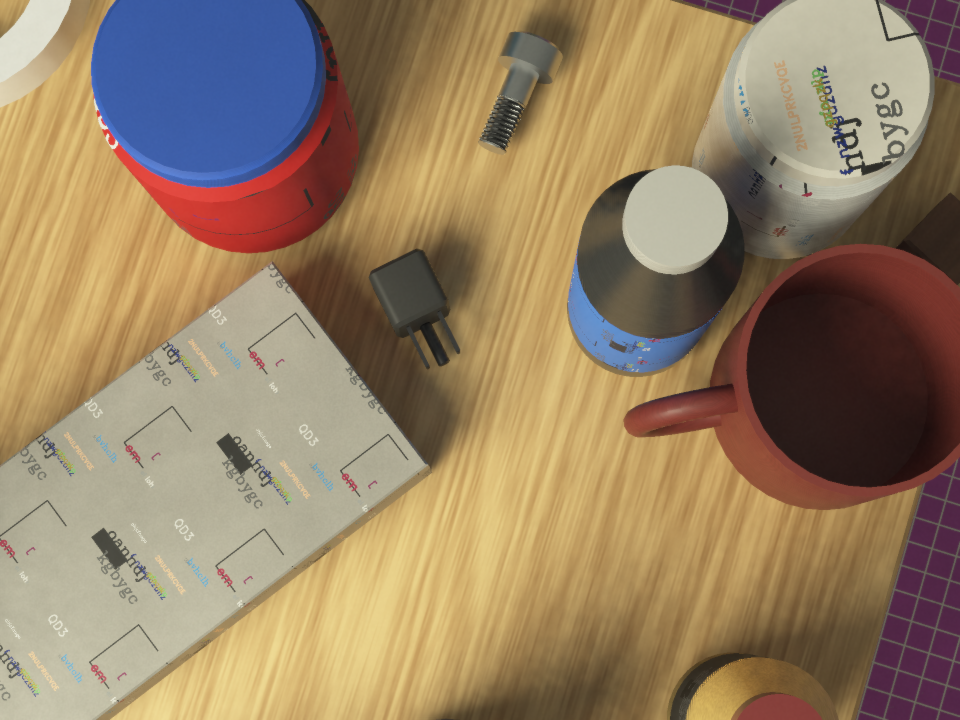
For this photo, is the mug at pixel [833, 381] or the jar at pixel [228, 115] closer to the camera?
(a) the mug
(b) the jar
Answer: (b) the jar
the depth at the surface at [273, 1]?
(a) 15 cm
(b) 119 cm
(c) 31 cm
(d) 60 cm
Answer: (d) 60 cm
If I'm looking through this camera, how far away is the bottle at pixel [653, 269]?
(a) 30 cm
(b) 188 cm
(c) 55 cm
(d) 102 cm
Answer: (c) 55 cm
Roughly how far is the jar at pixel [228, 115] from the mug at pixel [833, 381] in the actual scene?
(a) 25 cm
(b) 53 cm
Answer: (a) 25 cm
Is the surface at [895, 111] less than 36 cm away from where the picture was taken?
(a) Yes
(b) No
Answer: (b) No
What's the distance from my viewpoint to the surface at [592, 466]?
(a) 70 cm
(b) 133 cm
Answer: (a) 70 cm
